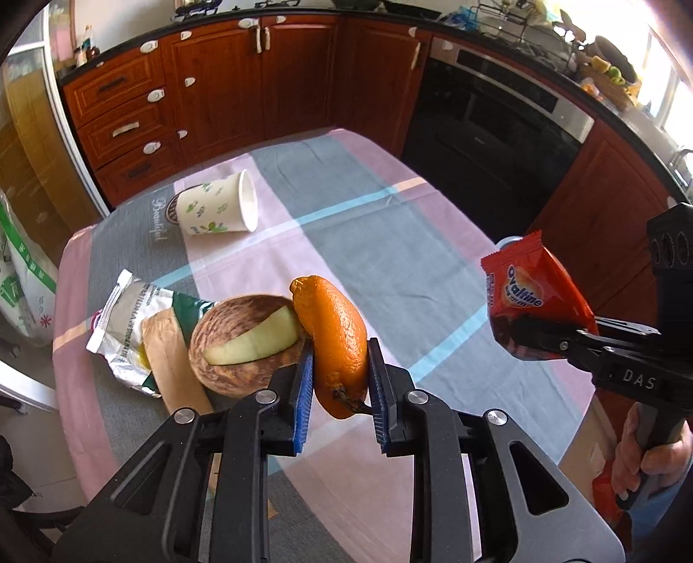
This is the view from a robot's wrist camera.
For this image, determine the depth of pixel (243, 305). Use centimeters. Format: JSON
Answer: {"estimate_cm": 21.1}
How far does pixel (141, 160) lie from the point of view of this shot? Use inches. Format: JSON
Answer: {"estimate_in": 32.1}
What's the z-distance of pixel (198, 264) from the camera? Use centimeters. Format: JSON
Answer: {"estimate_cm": 26.1}
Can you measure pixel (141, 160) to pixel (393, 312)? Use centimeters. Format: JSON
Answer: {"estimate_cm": 118.5}
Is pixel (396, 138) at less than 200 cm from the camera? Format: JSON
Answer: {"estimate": true}
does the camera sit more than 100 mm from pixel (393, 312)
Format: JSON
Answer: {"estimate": true}
